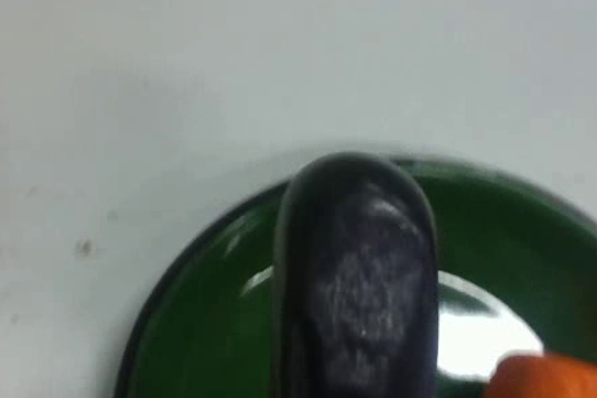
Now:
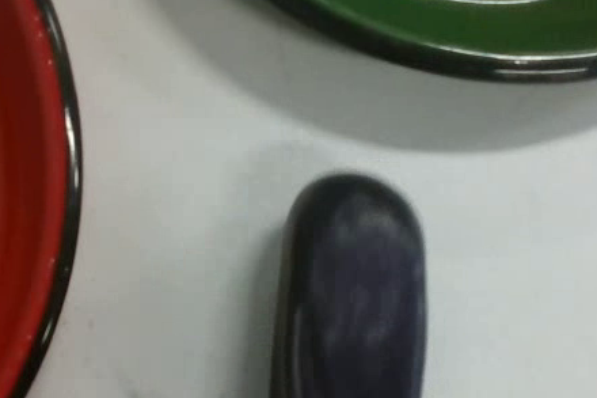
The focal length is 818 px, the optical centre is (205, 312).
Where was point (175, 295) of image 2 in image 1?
out of view
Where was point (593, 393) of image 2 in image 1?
out of view
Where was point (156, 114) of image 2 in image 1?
out of view
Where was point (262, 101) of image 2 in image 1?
out of view
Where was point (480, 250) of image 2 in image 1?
out of view
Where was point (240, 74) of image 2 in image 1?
out of view
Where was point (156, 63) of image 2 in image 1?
out of view
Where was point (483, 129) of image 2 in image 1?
out of view
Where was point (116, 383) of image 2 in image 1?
out of view
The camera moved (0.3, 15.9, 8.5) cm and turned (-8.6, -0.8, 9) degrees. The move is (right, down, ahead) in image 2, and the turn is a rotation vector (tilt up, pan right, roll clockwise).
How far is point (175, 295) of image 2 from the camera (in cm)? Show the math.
Match in image 1: out of view, so can't triangulate
Depth by eye ≈ 23.9 cm
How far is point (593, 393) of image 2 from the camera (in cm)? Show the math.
Match in image 1: out of view, so can't triangulate
Depth by eye ≈ 23.6 cm
